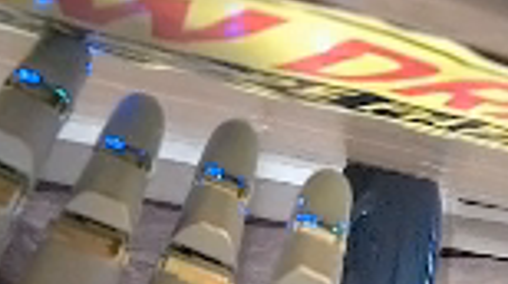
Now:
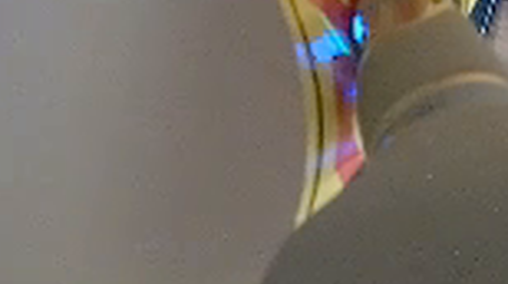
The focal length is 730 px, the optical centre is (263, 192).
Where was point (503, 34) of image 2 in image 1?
out of view
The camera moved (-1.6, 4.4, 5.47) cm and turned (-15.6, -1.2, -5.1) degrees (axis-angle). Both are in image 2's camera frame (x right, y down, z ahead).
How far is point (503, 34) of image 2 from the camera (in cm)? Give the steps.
Match in image 1: out of view, so can't triangulate
Depth ~ 73.2 cm
